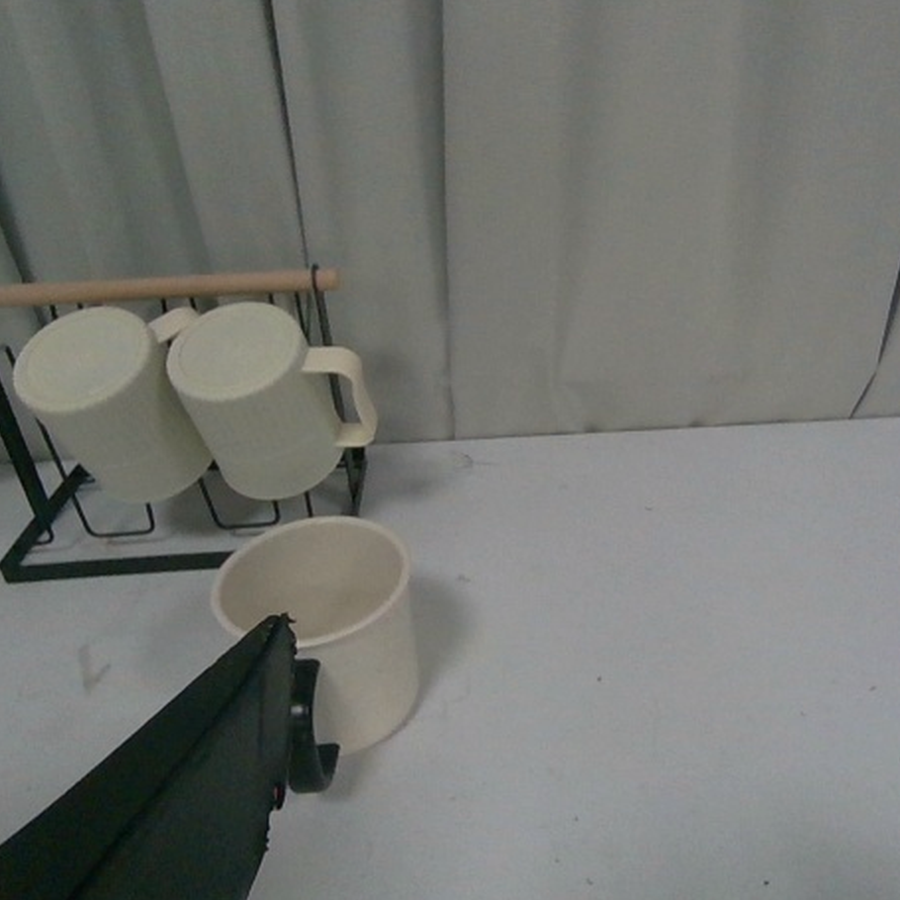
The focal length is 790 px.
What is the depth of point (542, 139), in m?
0.493
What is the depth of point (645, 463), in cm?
61.4
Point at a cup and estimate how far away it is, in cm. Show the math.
Pixel: (331, 572)
Edge pixels: (269, 532), (412, 703)
Span in the image = √((412 - 269)² + (703 - 532)²) = 223 px
Physical span ≈ 11.4 cm
Depth = focal length · physical span / span in the image = 790 · 11.4 / 223 = 40.4 cm
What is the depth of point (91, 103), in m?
0.465
